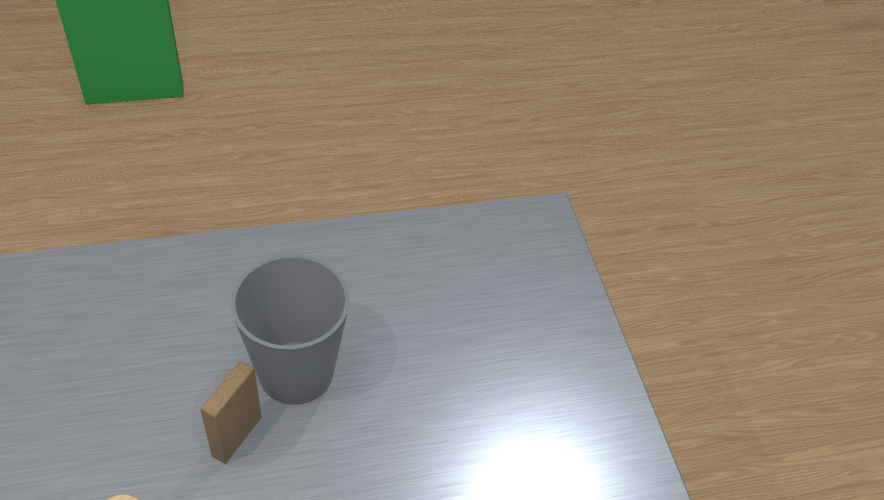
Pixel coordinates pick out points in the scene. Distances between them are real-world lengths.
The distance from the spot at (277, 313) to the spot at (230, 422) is 97 millimeters.
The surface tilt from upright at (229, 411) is 0 degrees.
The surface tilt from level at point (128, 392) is 0 degrees.
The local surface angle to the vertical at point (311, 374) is 7 degrees.
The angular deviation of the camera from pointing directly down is 40 degrees.
